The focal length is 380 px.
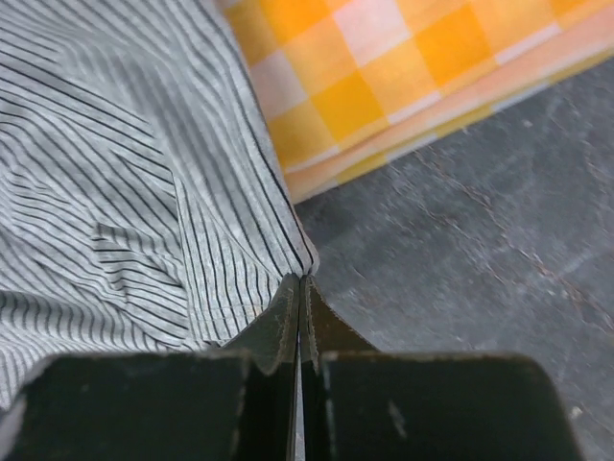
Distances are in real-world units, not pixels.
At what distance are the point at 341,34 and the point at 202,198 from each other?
0.097m

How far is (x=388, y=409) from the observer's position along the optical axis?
0.031 m

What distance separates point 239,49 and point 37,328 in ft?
0.673

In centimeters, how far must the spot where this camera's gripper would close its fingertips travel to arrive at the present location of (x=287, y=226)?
2.6

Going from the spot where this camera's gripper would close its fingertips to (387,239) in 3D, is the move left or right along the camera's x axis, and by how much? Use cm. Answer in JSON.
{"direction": "right", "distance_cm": 4.6}

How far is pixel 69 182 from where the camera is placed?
0.661 feet

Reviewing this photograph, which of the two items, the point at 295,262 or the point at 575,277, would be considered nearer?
the point at 295,262

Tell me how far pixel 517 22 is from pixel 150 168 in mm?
185

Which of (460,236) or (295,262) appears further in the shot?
(460,236)

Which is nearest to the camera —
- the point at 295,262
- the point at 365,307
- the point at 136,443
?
the point at 136,443

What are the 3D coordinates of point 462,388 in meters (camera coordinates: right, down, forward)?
(0.014, 0.014, 0.032)

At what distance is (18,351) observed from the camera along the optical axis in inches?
9.26

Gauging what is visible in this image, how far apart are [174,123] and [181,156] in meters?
0.015

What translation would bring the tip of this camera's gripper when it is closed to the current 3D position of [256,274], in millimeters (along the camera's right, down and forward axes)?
(-23, 1, 40)

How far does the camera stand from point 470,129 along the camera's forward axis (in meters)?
0.179

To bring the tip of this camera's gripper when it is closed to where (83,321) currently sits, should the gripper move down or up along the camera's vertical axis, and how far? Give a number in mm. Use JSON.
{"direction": "down", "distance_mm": 35}

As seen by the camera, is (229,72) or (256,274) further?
(256,274)

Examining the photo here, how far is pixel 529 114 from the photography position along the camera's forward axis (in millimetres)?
174

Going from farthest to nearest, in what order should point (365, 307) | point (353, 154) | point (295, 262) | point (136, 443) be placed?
point (365, 307)
point (353, 154)
point (295, 262)
point (136, 443)

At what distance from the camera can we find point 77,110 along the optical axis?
0.190 meters

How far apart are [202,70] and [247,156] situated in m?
0.042

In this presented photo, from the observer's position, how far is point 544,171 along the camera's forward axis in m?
0.182

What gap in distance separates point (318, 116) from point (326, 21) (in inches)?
1.58

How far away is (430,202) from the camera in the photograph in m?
0.193

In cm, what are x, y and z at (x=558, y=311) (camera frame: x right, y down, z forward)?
(14.2, 4.5, 20.8)

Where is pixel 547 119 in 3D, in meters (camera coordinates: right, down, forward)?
(0.114, -0.052, 0.174)

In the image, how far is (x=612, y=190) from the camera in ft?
0.599
